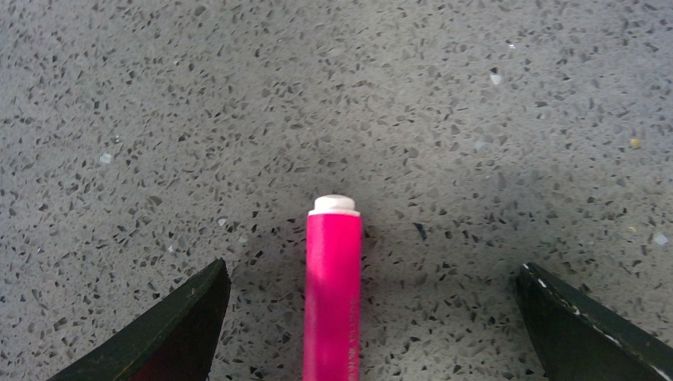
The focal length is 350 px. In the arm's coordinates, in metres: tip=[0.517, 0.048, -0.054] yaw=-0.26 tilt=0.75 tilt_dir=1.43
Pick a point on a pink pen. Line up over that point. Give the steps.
Pink pen: at (332, 230)
Going straight down, the gripper lands at: (365, 270)
Offset right in the picture ~ -0.009 m
Offset up in the picture ~ 0.010 m
Picture right, in the arm's axes = (cos(yaw), sin(yaw)) = (cos(-0.26), sin(-0.26)) = (0.966, -0.257)
Picture up, in the arm's axes = (-sin(yaw), cos(yaw)) = (0.257, 0.966)
Move = offset right * picture right + offset up * picture up = -0.009 * (0.966, -0.257) + 0.010 * (0.257, 0.966) = (-0.006, 0.012) m
Target = tip + move = (0.517, 0.048) + (-0.006, 0.012) = (0.511, 0.060) m
Distance to move = sqrt((-0.006)**2 + 0.012**2) = 0.013 m
Lined up already (within 0.02 m)? 0.013 < 0.02, so yes
